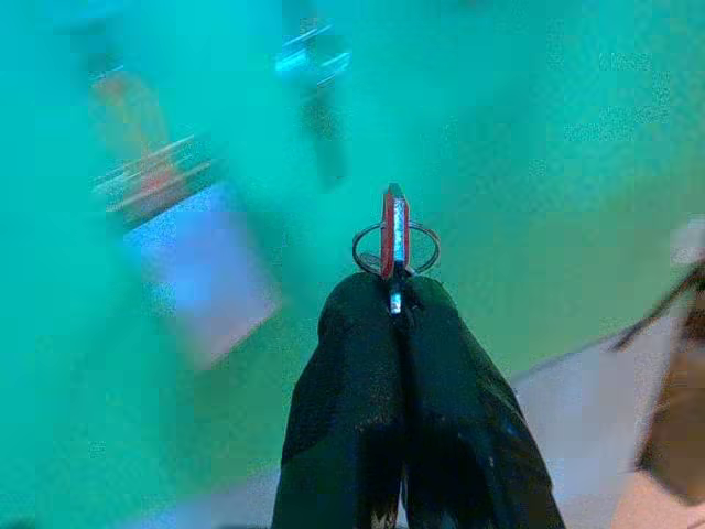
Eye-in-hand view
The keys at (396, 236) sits 100 millimetres from the camera.
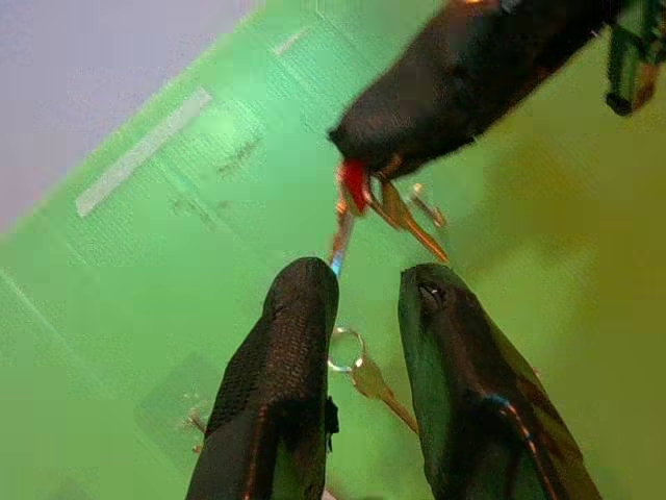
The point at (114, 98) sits 240 millimetres from the camera.
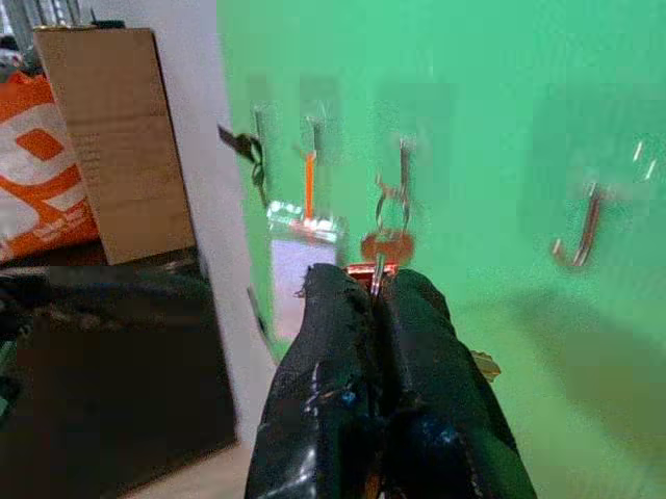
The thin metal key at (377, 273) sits 102 millimetres from the camera.
